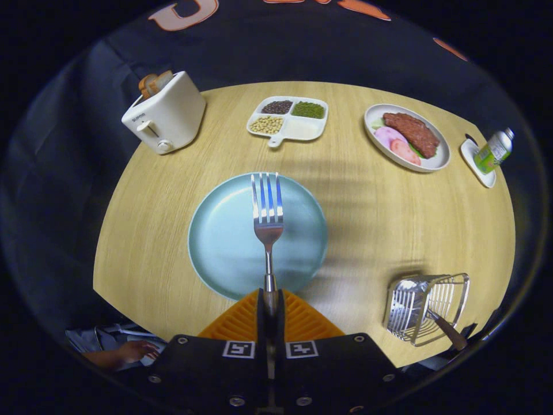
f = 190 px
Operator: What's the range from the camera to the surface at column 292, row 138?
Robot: 333 millimetres
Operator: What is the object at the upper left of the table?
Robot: A white toaster
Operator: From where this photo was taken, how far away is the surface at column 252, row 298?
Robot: 122 millimetres
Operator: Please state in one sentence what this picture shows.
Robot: A gripper holds a fork over a light blue plate on a wooden table, with a toaster, a divided dish of ingredients, a plate of food, a bottle and a metal wire rack arranged around it.
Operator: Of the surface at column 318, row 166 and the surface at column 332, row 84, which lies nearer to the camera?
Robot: the surface at column 318, row 166
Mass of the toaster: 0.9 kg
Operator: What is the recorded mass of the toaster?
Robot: The recorded mass of the toaster is 0.9 kg.
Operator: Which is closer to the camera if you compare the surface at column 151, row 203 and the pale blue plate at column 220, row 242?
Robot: the pale blue plate at column 220, row 242
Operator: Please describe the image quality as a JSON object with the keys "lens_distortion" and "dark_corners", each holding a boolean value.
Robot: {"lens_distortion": true, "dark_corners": true}
